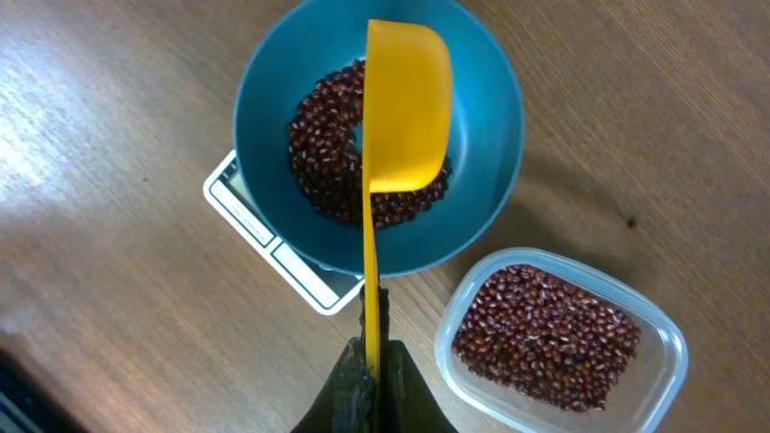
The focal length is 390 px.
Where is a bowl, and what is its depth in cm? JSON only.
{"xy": [640, 397], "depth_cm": 27.0}
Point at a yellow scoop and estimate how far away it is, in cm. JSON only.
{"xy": [407, 83], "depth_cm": 12.7}
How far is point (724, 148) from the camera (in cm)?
31.3
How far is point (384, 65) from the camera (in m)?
0.127
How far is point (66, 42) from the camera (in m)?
0.328
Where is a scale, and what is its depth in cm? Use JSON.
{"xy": [327, 288], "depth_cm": 32.1}
